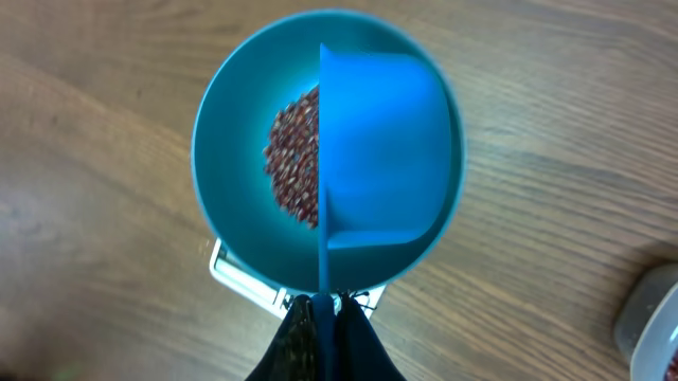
quick check: the surface at <590, 35> or the surface at <99, 187> closer to cam? The surface at <590, 35>.
Which is more close to camera, the surface at <390, 29> or the surface at <571, 227>? The surface at <390, 29>.
Who is nearer to the camera, the surface at <567, 115> or the surface at <18, 237>? The surface at <567, 115>.
Could you tell me how far apart the surface at <18, 237> and the surface at <390, 29> really are? 47.7 centimetres.
In this picture, how far from the camera is the surface at <507, 43>? 26.5 centimetres.
how far the surface at <567, 115> from the surface at <571, 227> 8.5 centimetres.
